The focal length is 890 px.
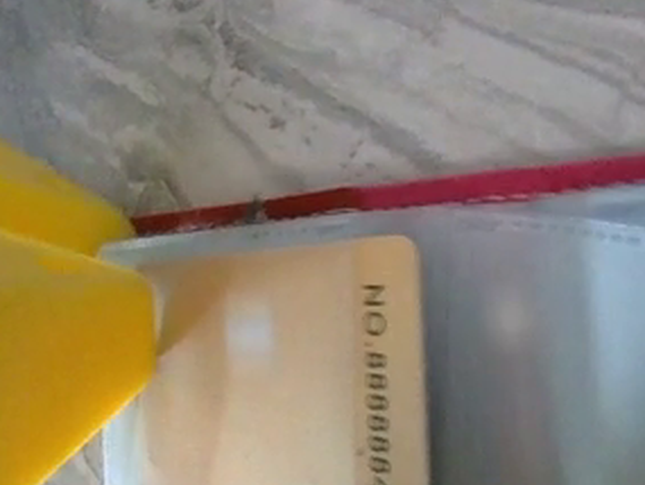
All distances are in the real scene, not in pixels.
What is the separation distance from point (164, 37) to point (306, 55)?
32 millimetres

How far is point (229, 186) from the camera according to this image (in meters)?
0.132

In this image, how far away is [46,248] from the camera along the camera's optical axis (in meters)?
0.111

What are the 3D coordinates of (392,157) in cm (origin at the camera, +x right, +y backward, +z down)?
(0.9, -11.0, -1.0)

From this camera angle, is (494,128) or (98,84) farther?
(98,84)

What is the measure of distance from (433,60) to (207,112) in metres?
0.042

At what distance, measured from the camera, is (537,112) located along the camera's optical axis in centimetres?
9.5

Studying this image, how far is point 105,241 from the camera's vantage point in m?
0.141

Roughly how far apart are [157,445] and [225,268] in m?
0.032

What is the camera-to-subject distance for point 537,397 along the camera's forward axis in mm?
93

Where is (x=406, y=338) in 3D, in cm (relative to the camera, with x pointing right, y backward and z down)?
(0.9, -9.7, 1.1)

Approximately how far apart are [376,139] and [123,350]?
0.042 metres

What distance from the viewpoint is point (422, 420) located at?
0.097 meters

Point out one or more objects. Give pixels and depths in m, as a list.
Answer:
- tan card (286, 470): 0.110 m

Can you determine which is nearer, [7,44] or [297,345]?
[297,345]

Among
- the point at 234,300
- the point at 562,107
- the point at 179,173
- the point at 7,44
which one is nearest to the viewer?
the point at 562,107

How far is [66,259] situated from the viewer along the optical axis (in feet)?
0.364

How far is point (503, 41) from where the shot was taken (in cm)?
9.8
